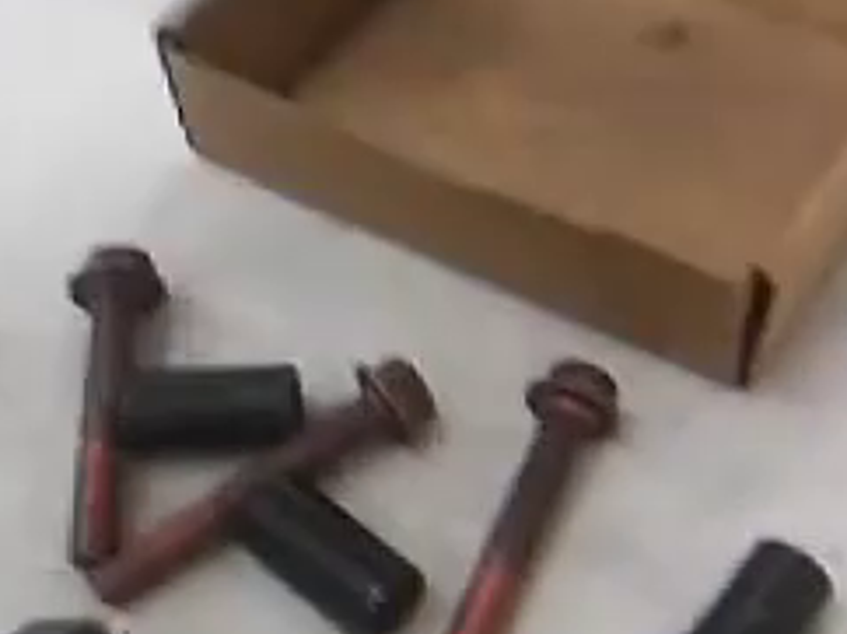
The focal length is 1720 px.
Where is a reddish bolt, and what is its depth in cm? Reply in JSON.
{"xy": [393, 411], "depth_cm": 34.3}
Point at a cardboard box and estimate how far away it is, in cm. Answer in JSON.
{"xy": [635, 103], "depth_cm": 40.9}
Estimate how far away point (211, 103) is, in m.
0.380
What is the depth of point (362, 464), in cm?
34.6
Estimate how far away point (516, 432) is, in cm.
35.0
